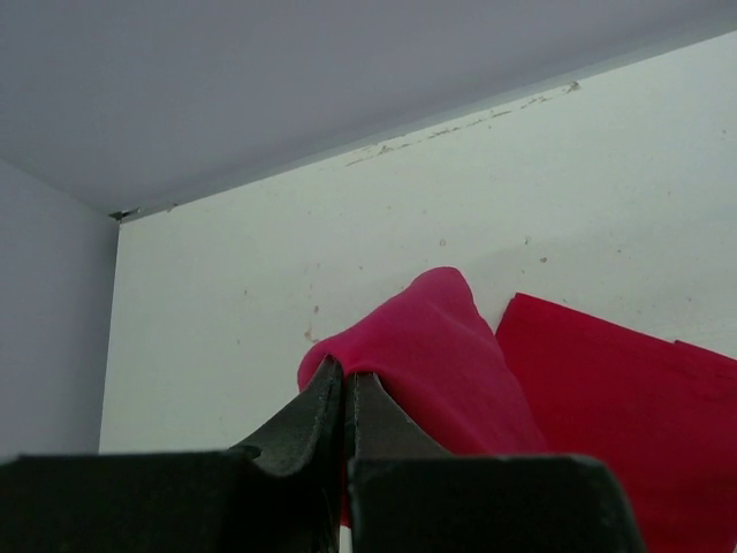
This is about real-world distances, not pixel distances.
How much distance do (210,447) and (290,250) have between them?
0.248 metres

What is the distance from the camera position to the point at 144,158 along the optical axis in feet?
1.920

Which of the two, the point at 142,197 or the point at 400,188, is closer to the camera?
the point at 400,188

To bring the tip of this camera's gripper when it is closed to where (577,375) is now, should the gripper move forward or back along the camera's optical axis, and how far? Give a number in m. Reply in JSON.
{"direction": "forward", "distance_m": 0.267}

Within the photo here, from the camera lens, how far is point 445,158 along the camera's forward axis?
0.538 m

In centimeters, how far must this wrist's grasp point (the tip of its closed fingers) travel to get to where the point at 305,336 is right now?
37.9

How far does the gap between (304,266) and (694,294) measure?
407 mm

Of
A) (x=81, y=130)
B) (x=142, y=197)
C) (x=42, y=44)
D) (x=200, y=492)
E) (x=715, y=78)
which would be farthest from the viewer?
(x=142, y=197)

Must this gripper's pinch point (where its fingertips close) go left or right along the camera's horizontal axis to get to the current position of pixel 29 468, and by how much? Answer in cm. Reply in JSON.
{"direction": "left", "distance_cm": 1.7}

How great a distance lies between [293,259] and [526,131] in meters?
0.316

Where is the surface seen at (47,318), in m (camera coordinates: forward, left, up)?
(0.569, 0.421, -0.049)

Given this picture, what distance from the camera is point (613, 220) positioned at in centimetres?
45.4

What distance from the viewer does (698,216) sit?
16.94 inches

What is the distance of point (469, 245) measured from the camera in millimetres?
493

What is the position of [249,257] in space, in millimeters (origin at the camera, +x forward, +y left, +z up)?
(579, 163, 29)

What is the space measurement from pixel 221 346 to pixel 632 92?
55.7 cm

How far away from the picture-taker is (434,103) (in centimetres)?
55.9

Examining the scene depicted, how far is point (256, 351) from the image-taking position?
53.1 centimetres

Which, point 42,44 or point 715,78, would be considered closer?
point 42,44

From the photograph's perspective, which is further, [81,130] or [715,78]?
[81,130]

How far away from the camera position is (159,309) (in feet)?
1.962

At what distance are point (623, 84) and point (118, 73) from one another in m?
0.548

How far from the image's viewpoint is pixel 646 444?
0.381 meters

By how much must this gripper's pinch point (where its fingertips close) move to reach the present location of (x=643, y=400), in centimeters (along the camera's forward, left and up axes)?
(24.5, -24.5, -8.2)

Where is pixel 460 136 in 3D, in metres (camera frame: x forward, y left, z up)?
(0.542, -0.102, 0.174)

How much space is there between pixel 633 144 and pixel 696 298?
175mm

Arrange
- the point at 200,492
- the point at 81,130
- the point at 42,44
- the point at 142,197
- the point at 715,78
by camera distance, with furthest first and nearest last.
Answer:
the point at 142,197 > the point at 81,130 > the point at 715,78 > the point at 42,44 > the point at 200,492
